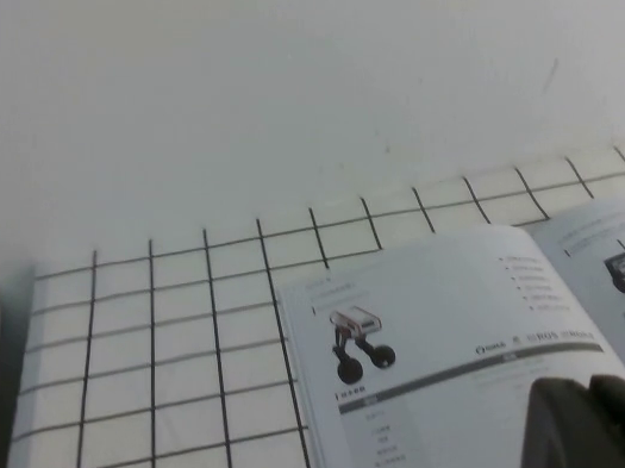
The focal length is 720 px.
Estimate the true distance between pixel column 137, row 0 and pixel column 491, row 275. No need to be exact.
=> Going straight from pixel column 137, row 0 to pixel column 491, row 275 covers 31 cm.
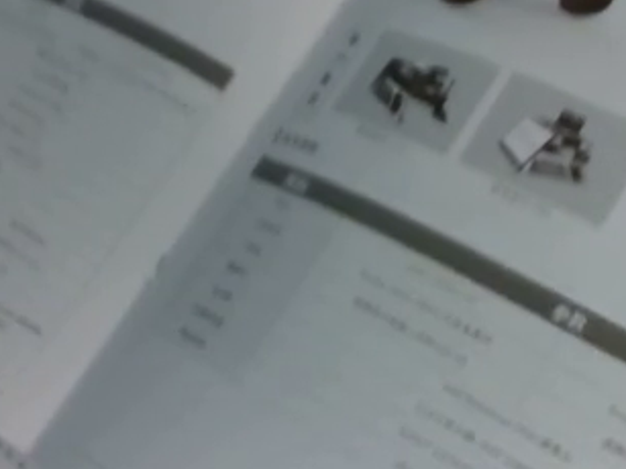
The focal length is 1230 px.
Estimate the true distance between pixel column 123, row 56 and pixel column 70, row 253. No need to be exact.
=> Going straight from pixel column 123, row 56 to pixel column 70, row 253 covers 7 cm.
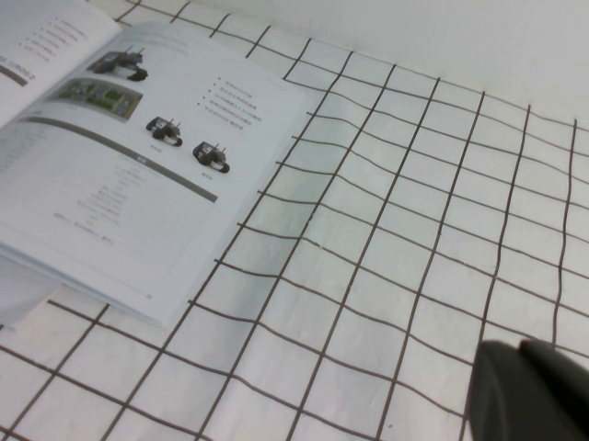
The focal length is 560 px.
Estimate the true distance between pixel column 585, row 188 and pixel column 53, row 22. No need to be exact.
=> Going straight from pixel column 585, row 188 to pixel column 53, row 22 covers 50 cm.
